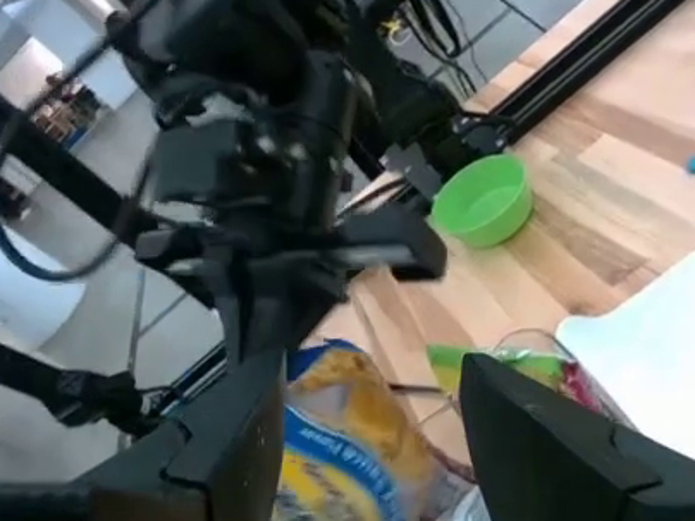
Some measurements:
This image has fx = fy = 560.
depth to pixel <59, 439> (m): 3.038
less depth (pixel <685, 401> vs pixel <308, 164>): pixel <308, 164>
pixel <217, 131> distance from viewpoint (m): 0.254
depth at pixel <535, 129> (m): 0.749
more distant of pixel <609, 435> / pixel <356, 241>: pixel <356, 241>
